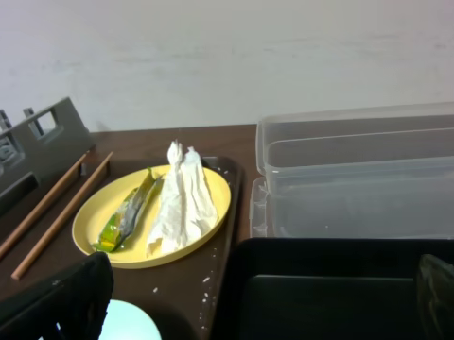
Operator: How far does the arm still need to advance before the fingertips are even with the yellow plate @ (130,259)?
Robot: 7.1in
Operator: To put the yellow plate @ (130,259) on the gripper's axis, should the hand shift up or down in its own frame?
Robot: down
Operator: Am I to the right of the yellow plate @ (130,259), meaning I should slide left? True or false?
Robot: true
